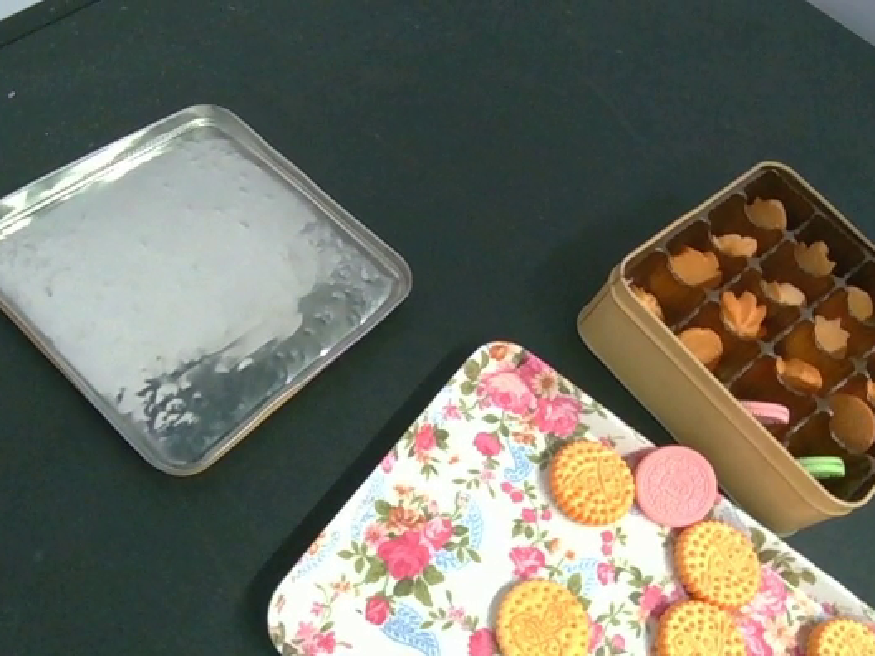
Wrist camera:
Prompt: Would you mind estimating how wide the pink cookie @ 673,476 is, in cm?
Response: approx. 4.4 centimeters

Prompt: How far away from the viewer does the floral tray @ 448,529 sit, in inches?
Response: approx. 14.6 inches

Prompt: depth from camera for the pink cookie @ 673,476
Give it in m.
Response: approx. 0.398 meters

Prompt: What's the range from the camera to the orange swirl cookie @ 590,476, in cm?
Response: approx. 39.1 centimeters

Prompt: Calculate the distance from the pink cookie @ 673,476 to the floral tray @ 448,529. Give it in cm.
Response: approx. 13.1 centimeters

